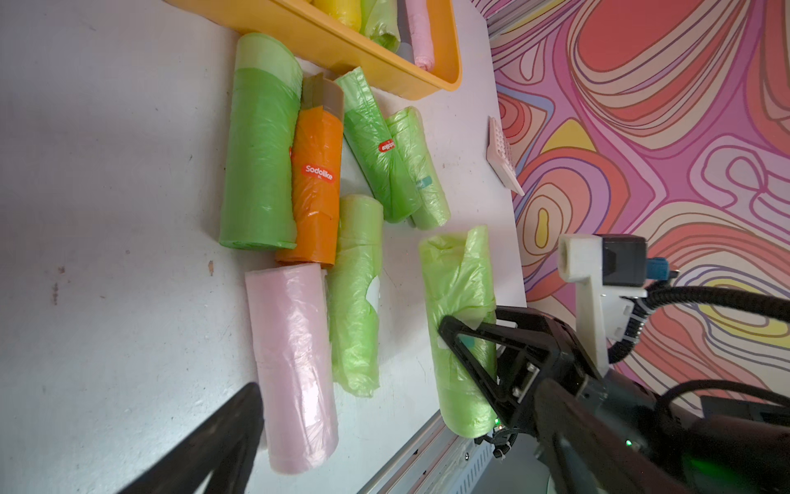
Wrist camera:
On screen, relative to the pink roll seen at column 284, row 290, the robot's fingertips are lower.
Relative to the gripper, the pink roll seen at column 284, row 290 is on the left.
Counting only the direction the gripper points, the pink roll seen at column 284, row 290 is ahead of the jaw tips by 9 centimeters.
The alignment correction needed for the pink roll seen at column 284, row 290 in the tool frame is 8 centimeters left and 2 centimeters down.
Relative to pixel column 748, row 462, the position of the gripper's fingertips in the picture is higher.
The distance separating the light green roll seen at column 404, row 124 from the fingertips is 27 centimeters.
